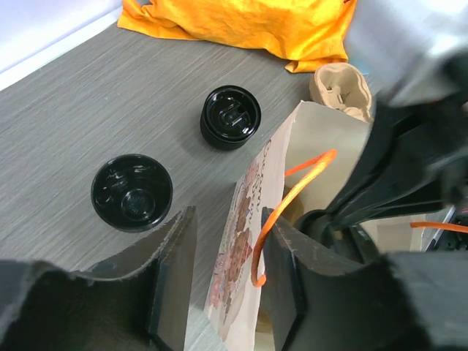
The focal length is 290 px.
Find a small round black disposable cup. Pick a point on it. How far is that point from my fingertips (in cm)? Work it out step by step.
Where the fingertips would meet: pixel (228, 212), depth ≈ 14.9 cm
Small round black disposable cup: pixel (132, 186), depth ≈ 39.3 cm
Forward = object depth − fingertip depth = 39.3 − 14.9 = 24.4 cm
Right of the fingertips ≈ -13.6 cm
Down from the fingertips ≈ -0.6 cm
Distance = √(forward² + right² + down²) = √(24.4² + (-13.6)² + (-0.6)²) = 27.9 cm
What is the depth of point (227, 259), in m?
0.348
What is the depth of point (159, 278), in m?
0.072
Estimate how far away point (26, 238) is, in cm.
39.4
